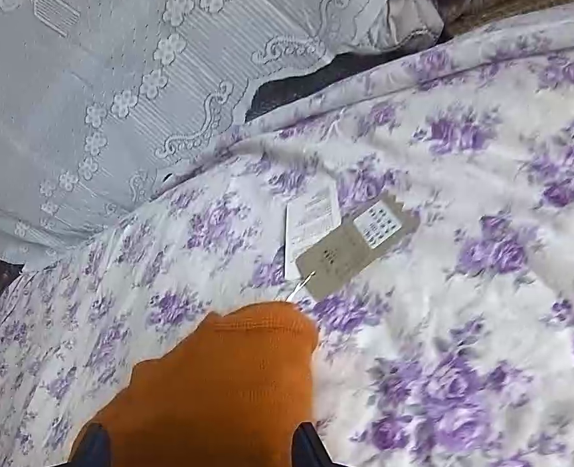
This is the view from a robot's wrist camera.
Work out how far the point at (200, 6) is from the camera's viewpoint. Report lengths in millimeters. Tell me briefly.
Answer: Roughly 470 millimeters.
Work out how far the point at (173, 140) is from the camera's viewpoint. Report lengths in millimeters. Tell me briefly.
Answer: Roughly 610 millimeters.
Work out how far the point at (222, 101) is from the camera's viewpoint. Report lengths in millimeters. Tell me briefly.
Answer: Roughly 562 millimeters.
Work out how far the point at (496, 321) is from the camera's viewpoint. Report lengths in millimeters. Tell me briefly.
Answer: Roughly 170 millimeters.
